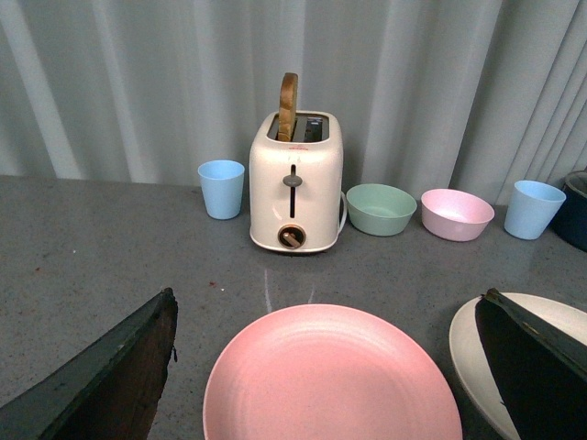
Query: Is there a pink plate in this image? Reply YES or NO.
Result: YES
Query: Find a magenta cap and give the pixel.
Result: no magenta cap in view
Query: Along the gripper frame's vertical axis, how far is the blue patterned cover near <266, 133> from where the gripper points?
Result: blue patterned cover not visible
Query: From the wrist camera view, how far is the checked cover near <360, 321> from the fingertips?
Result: not in this picture
